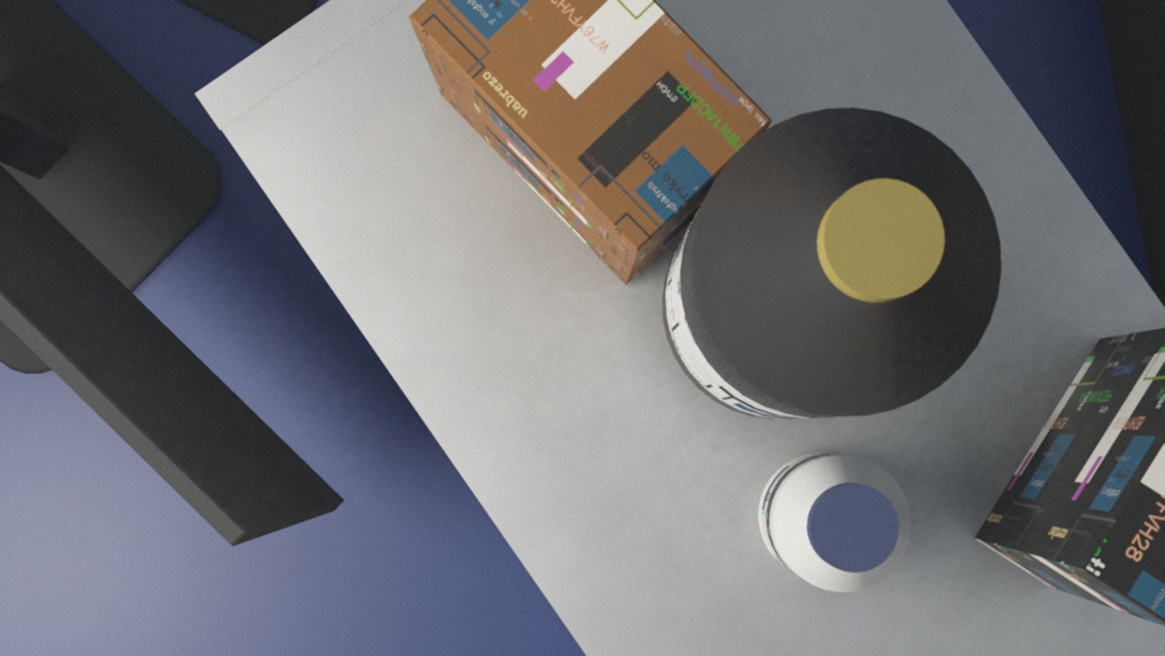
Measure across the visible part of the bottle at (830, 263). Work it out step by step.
Actual size: about 8.7 cm
Edges: (824, 109), (837, 416)
Size in the image = sqrt((837 - 824)^2 + (416 - 109)^2) = 307 px
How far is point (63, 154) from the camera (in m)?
1.29
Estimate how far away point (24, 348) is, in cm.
128.9
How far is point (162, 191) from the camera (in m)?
1.29
